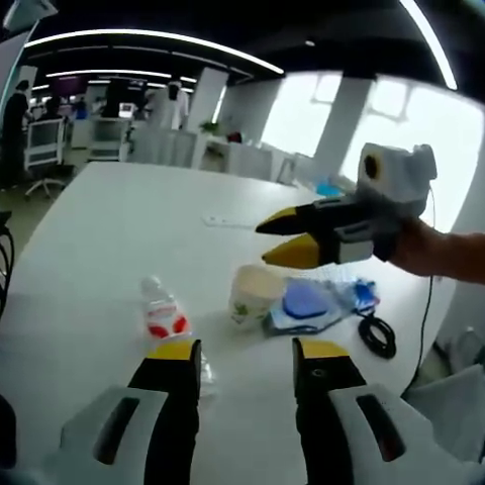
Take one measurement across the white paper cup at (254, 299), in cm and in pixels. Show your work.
Real size ≈ 5.9 cm
Edge pixels: (232, 286), (269, 309)
Apparent size = √((269 - 232)² + (309 - 286)²) = 44 px
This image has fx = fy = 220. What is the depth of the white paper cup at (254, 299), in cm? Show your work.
Distance from the camera = focal length · real size / apparent size = 220 · 5.9 / 44 = 29.5 cm
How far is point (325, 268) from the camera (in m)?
0.555
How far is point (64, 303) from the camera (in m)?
0.230
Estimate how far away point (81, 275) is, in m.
0.286
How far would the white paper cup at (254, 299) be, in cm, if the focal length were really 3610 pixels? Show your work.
Distance from the camera = focal length · real size / apparent size = 3610 · 5.9 / 44 = 484.1 cm
